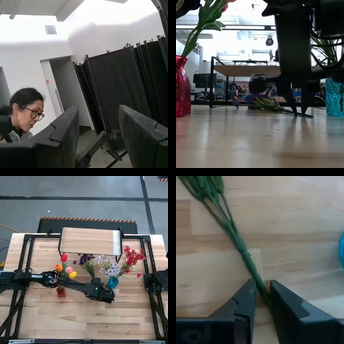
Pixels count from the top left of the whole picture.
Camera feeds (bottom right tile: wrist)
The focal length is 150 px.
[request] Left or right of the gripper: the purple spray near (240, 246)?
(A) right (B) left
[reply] B
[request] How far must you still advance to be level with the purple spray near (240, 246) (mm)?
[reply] 10 millimetres.
